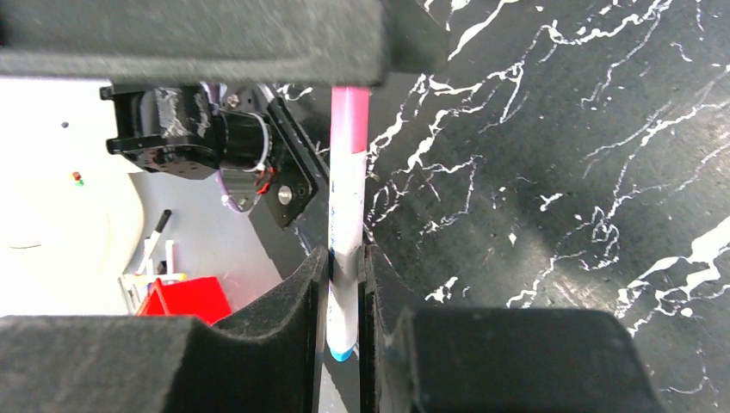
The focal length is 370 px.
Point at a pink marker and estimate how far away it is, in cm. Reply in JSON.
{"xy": [350, 98], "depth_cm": 11.9}
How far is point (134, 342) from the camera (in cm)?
3.1
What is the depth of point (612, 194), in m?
0.218
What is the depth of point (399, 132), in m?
0.311
